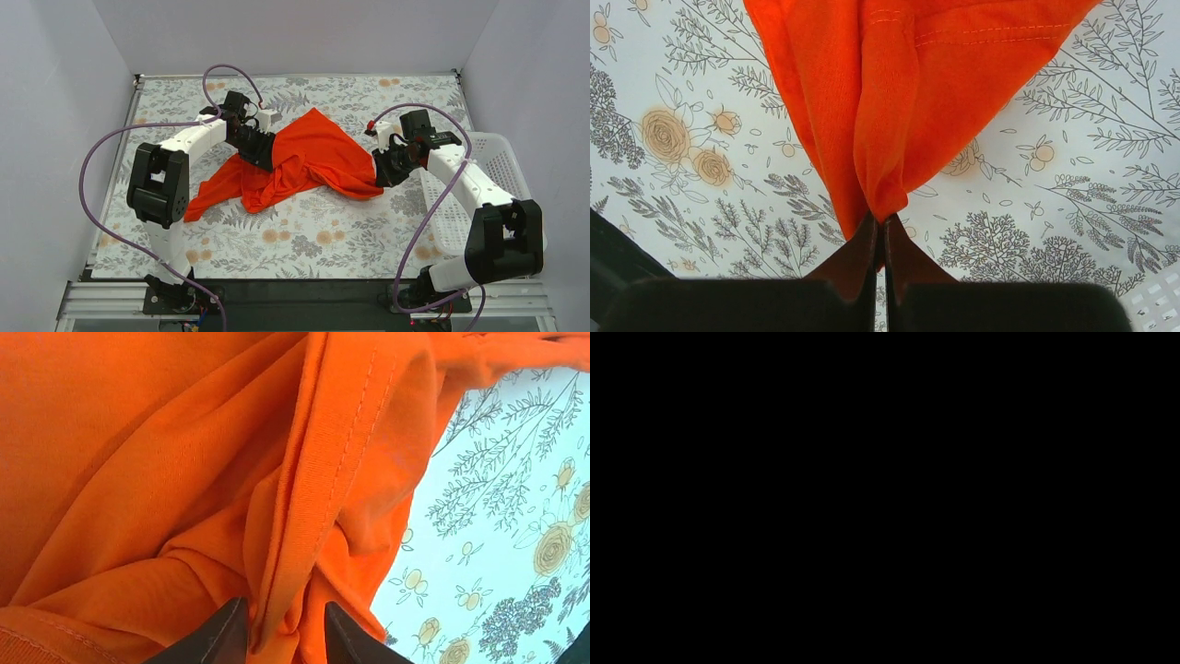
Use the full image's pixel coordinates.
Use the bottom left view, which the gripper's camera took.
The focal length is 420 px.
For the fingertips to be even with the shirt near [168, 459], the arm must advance 3.9 cm.
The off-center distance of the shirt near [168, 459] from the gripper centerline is 4.1 cm left.
